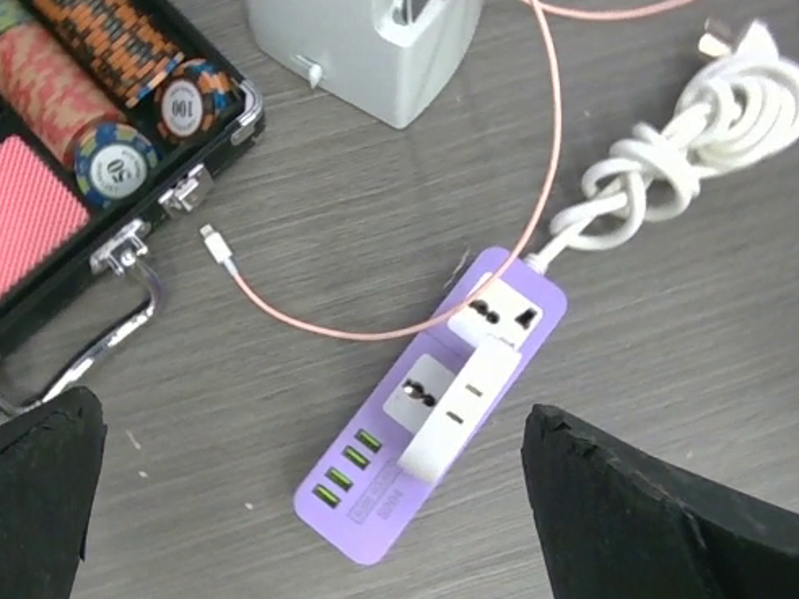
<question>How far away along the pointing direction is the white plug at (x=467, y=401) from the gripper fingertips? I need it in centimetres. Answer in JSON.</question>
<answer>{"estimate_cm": 6.9}</answer>
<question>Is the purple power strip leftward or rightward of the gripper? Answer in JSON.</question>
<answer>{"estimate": "right"}</answer>
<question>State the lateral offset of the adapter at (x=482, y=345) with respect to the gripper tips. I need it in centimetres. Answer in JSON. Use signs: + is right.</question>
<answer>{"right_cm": 6.4}</answer>
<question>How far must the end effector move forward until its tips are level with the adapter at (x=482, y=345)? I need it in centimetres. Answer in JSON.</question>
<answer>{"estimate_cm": 8.9}</answer>
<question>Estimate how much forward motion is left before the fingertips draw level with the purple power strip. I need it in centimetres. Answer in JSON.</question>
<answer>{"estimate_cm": 6.2}</answer>
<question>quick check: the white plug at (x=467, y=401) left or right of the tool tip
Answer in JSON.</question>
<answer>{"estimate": "right"}</answer>
